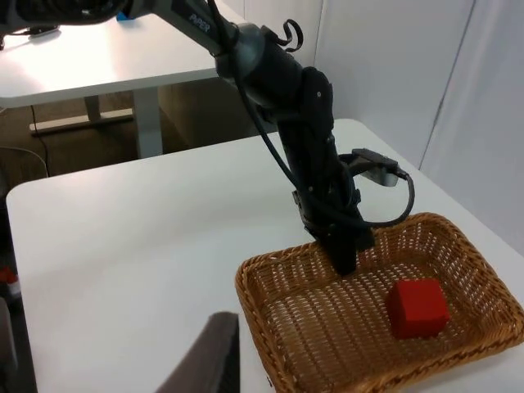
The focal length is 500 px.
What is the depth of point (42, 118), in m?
2.355
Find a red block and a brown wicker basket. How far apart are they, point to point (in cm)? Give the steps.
Red block: pixel (415, 303), depth ~ 59.1 cm
Brown wicker basket: pixel (319, 323), depth ~ 62.2 cm
Difference in the image plane ~ 11.3 cm
Depth difference = 62.2 - 59.1 = 3.1 cm
Total distance = sqrt(difference in the image plane**2 + depth difference**2) = sqrt(11.3**2 + 3.1**2) = 11.7 cm
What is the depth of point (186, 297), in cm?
66.2
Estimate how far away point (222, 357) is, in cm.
9.0
